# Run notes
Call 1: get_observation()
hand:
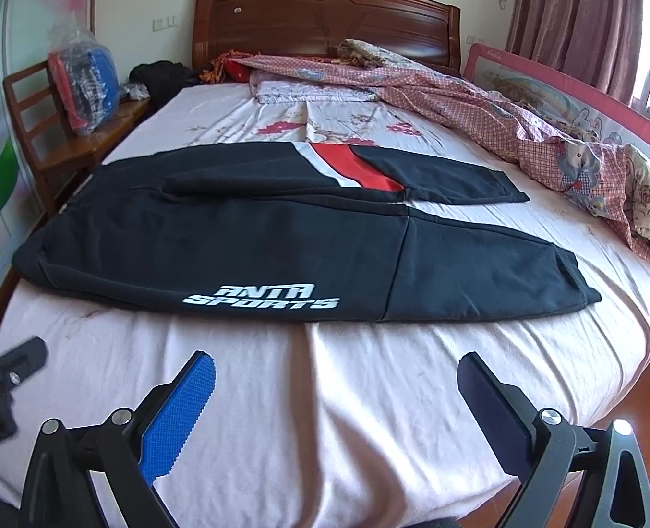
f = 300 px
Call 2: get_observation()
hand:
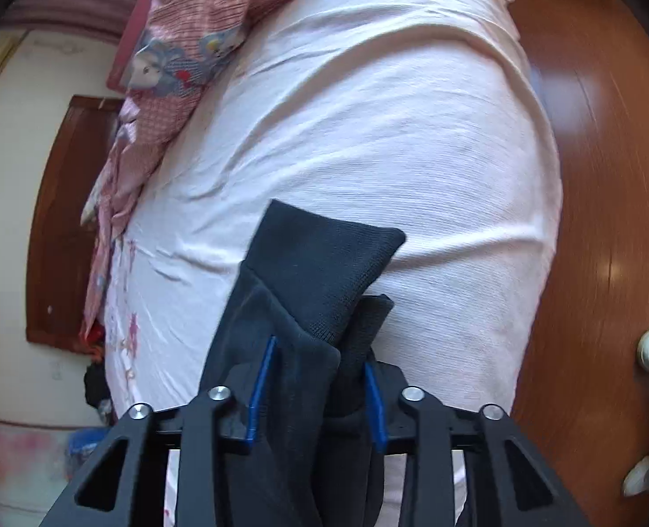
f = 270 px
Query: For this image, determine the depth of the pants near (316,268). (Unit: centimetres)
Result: about 11.4 cm
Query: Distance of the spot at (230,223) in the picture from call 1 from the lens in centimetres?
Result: about 36.4 cm
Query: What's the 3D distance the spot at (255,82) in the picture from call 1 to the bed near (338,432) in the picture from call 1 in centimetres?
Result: about 137.6 cm
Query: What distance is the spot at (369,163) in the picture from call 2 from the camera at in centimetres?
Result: about 14.5 cm
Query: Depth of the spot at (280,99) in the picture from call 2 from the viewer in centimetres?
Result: about 20.4 cm
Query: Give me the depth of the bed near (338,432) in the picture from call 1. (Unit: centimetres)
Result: about 20.2 cm
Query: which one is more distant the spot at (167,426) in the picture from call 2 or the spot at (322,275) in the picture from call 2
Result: the spot at (322,275) in the picture from call 2
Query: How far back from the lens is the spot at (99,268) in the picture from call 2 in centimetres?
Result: about 92.9 cm
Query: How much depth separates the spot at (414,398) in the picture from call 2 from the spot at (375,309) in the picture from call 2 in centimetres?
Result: about 3.1 cm
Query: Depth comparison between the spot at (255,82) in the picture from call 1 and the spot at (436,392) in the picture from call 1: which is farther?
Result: the spot at (255,82) in the picture from call 1
